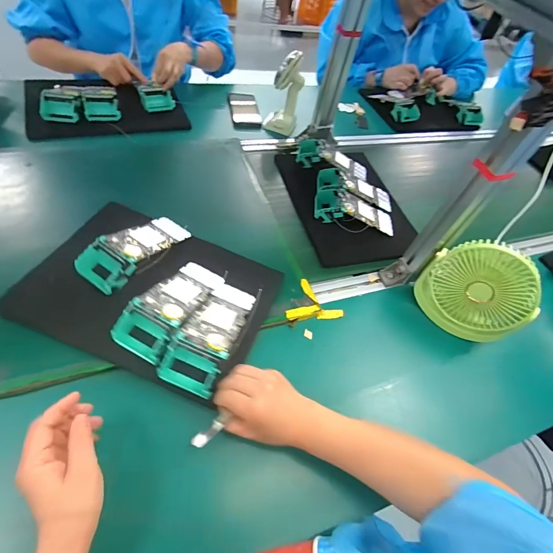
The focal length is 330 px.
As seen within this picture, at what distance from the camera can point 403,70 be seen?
1.13 meters

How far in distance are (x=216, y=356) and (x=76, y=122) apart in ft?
2.17

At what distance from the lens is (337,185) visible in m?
0.72

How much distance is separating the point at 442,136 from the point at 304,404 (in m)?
1.12

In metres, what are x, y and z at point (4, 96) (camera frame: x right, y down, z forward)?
(-0.678, -0.449, 0.823)

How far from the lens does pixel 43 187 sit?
2.191 ft

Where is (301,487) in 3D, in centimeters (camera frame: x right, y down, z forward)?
(3.7, 31.8, 49.9)

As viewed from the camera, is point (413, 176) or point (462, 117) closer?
point (462, 117)

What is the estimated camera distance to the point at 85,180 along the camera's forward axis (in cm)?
74.4

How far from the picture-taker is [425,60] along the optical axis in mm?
1229

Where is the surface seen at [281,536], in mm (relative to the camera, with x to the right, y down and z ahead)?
(8, 388, 492)

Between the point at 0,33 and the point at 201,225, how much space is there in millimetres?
1239

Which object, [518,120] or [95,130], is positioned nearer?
[518,120]

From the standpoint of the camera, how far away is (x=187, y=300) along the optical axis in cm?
47.5

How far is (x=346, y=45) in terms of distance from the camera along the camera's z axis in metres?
0.70

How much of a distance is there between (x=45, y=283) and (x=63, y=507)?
12.28 inches

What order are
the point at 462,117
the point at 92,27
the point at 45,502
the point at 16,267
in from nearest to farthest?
the point at 45,502 → the point at 16,267 → the point at 92,27 → the point at 462,117

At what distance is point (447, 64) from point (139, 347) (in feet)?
4.76

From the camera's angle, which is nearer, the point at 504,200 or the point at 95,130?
the point at 95,130

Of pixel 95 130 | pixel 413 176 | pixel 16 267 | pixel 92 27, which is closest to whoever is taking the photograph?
pixel 16 267

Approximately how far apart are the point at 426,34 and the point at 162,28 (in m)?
0.92

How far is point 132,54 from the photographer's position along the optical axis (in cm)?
96.4

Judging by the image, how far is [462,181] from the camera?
0.49m
